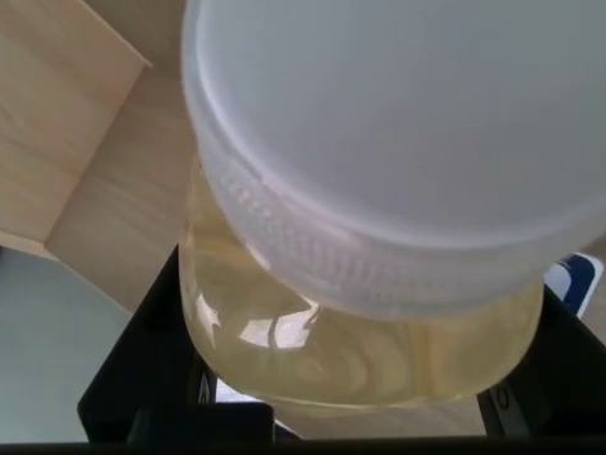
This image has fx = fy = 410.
> Compute the depth of the spot at pixel column 23, row 161 in camera coordinates.
21.6 inches.
> i need the depth for the spot at pixel column 51, row 147
22.4 inches.
> What's the distance from my viewpoint to the spot at pixel column 44, row 306?
61.0 inches.
> How far does the spot at pixel column 455, row 425 lie from the point of view of this shot?
13.3 inches.
> depth from camera for the spot at pixel column 6, row 201
21.7 inches.
> Distance, the spot at pixel column 78, row 359 to the spot at pixel column 455, row 425?
56.1 inches.
